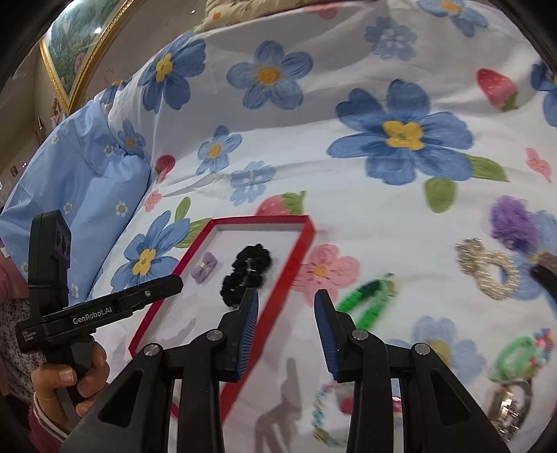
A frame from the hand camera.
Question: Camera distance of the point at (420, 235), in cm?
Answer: Around 21.0cm.

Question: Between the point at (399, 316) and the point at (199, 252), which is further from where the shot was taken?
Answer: Farther: the point at (199, 252)

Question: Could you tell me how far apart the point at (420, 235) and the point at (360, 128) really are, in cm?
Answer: Straight line: 25.6cm.

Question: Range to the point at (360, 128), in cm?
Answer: The camera is 35.6cm from the point at (360, 128).

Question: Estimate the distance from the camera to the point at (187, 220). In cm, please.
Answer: Maybe 43.9cm.

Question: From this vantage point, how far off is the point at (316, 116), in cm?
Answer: 38.9cm.

